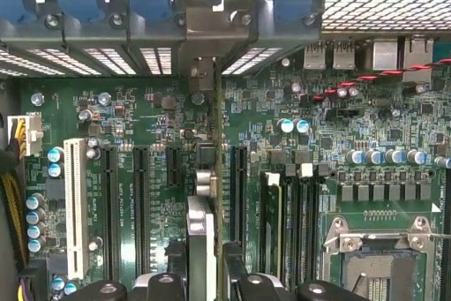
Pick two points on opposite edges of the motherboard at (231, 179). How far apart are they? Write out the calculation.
True span ≈ 27.6 cm
Edges: (26, 165), (445, 194)
Span in pixels = √((445 - 26)² + (194 - 165)²) = 420 px
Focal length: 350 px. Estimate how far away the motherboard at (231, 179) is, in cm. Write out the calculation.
Depth = focal length × true span / span in pixels = 350 × 27.6 / 420 = 23.0 cm
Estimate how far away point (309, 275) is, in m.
0.228
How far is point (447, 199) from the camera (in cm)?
22.9
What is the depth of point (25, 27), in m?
0.109
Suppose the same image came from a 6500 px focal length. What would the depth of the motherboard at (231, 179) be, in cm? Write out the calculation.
Depth = focal length × true span / span in pixels = 6500 × 27.6 / 420 = 427.1 cm
